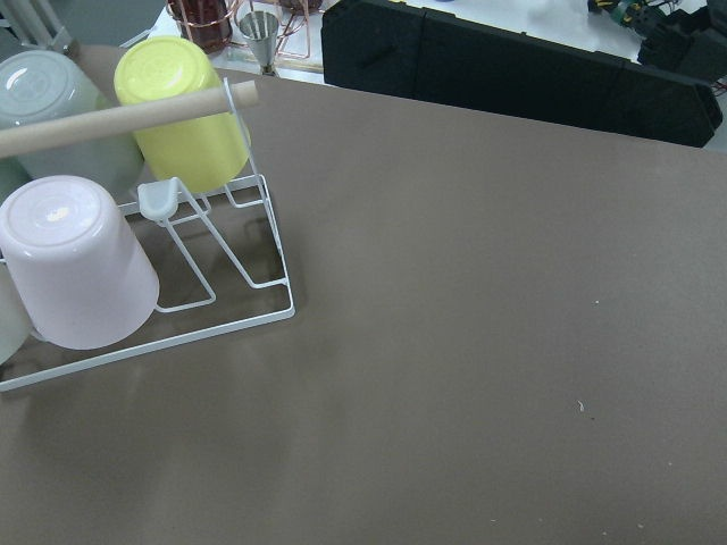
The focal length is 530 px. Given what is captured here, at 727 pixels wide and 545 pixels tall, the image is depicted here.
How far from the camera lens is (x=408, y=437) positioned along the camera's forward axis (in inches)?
14.82

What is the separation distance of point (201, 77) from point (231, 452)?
0.814 ft

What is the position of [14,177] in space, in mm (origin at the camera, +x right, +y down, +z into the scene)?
(-222, -62, 334)

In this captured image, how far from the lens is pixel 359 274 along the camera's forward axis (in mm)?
430

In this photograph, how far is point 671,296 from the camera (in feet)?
1.390

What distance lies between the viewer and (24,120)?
292 mm

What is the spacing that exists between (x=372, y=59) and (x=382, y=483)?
16.18 inches

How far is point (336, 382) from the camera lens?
1.290ft

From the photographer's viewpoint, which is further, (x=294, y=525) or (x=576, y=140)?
(x=576, y=140)

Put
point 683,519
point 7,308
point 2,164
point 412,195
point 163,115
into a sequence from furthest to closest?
point 412,195, point 683,519, point 2,164, point 7,308, point 163,115

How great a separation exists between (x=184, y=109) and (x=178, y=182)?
3.8 cm

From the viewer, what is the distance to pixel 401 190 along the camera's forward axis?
1.524 ft

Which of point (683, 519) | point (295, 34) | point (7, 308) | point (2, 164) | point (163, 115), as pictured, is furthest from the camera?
point (295, 34)

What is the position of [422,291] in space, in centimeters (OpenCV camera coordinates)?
(4.7, 1.3, 42.4)

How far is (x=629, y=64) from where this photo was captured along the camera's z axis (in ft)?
1.524

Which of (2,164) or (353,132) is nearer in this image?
(2,164)

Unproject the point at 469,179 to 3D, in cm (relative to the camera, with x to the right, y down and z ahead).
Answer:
(9.4, -8.5, 47.0)

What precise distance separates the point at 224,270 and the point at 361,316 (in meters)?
0.118

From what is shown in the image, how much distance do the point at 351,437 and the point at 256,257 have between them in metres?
0.164

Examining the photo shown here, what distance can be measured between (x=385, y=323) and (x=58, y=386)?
0.248 m

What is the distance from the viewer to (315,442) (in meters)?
0.375

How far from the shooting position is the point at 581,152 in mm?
483

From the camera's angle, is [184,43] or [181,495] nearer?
[184,43]
